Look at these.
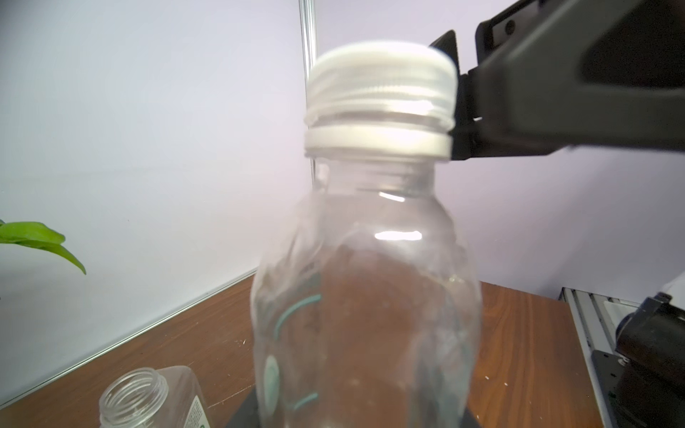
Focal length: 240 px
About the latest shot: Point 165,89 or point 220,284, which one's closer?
Point 165,89.
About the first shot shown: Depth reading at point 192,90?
Approx. 0.486 meters.
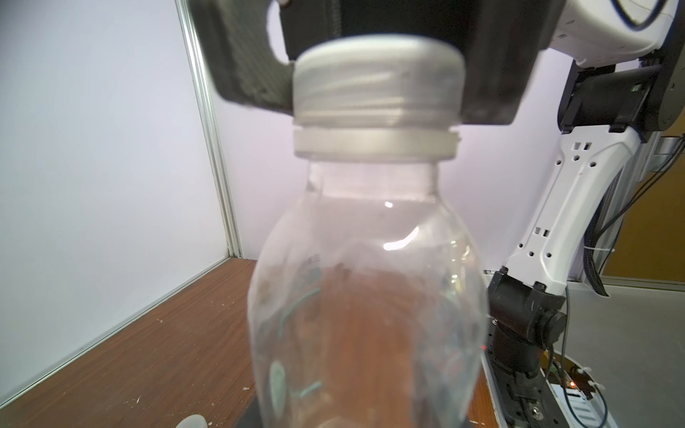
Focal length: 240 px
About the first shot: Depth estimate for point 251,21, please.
Approx. 0.544 meters.
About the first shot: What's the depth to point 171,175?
Approx. 0.492 meters.
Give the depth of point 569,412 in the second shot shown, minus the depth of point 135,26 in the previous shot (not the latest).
-0.092 meters.
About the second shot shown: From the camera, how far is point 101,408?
Approx. 0.356 meters.
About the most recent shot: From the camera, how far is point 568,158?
Approx. 0.284 meters.
